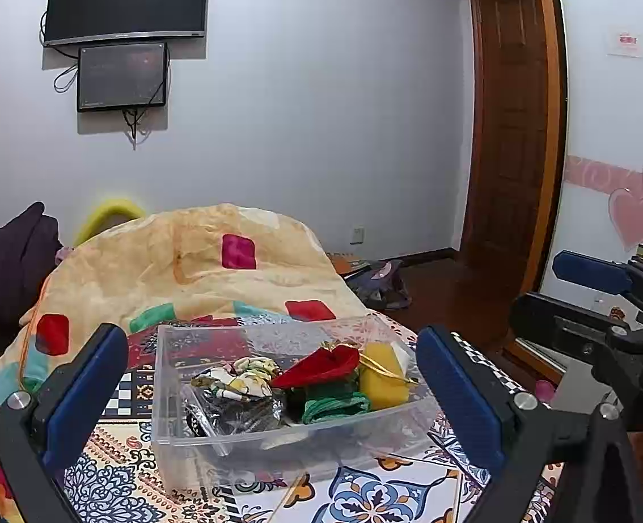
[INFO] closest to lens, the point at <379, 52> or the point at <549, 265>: the point at <549, 265>
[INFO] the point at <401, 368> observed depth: 0.317 metres
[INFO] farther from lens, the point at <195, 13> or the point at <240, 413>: the point at <195, 13>
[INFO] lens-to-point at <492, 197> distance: 2.069 metres
